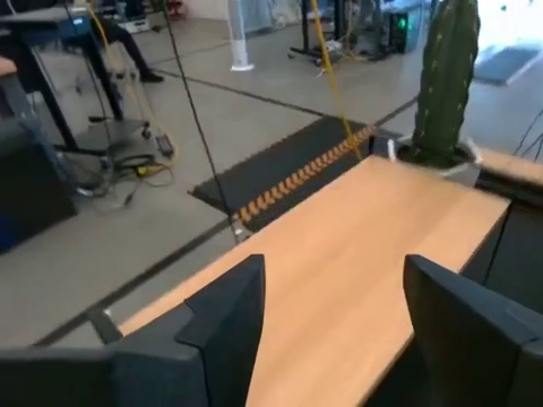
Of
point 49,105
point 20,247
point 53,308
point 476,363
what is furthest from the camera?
point 49,105

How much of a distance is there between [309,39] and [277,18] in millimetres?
1062

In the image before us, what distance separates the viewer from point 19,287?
73.87 inches

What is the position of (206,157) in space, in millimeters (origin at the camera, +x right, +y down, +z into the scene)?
(-478, -342, 2804)

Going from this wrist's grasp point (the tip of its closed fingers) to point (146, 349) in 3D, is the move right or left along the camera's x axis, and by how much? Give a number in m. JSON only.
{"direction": "left", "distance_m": 0.040}

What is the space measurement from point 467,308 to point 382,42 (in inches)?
197.70

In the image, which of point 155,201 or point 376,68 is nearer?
point 155,201

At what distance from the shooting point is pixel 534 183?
64.0 centimetres

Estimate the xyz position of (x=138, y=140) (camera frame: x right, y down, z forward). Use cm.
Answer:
(-108.3, -51.6, 312.8)

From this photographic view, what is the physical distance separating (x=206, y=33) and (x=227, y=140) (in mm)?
3581

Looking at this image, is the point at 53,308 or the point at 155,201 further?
the point at 155,201

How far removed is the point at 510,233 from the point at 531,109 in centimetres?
305.7

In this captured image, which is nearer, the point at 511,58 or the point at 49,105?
the point at 49,105

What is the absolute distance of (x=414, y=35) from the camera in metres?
4.558

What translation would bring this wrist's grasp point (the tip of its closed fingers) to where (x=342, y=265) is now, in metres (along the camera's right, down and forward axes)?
(0.049, 0.041, 0.248)

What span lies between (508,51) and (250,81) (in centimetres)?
307.0

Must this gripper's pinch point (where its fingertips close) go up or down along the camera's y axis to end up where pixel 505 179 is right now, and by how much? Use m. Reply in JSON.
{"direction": "up", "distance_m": 0.068}

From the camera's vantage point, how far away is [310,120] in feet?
10.284

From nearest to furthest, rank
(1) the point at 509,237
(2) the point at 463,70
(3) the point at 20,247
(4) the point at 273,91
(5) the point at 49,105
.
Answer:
(2) the point at 463,70, (1) the point at 509,237, (3) the point at 20,247, (5) the point at 49,105, (4) the point at 273,91

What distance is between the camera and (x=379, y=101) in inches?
130.79

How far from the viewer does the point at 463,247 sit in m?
0.355

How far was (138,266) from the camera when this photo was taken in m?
1.901

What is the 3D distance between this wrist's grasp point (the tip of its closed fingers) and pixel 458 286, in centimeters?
3.8

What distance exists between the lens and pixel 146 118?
3251mm

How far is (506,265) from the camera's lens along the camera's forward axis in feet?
1.677

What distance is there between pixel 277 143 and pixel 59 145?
1.641m

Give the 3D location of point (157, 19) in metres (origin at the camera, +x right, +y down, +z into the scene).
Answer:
(-1.526, -2.491, 5.121)
